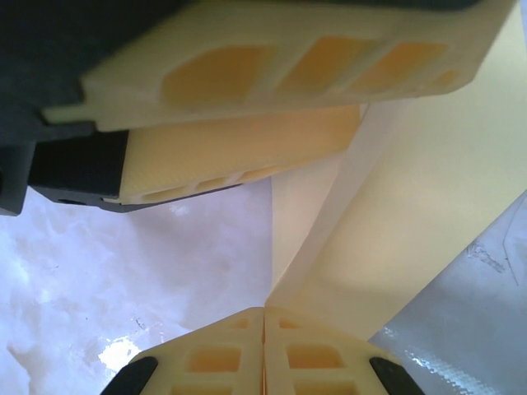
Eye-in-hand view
Operator: Compared with the jaws, is the paper at <412, 206> on the left or the right?
Robot: Right.
Operator: If we only count the gripper's forward direction, how far is the paper at <412, 206> from the fingertips (cm)?
Robot: Approximately 4.0 cm.
